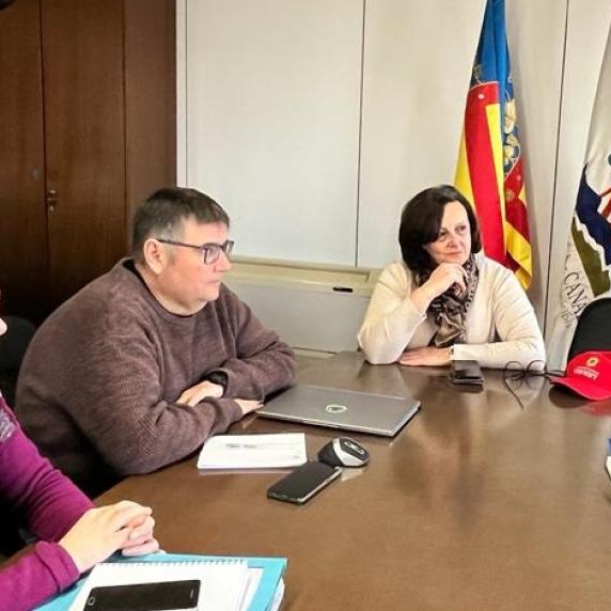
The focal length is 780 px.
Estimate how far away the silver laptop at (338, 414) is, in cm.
186.8
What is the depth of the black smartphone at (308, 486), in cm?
146.7
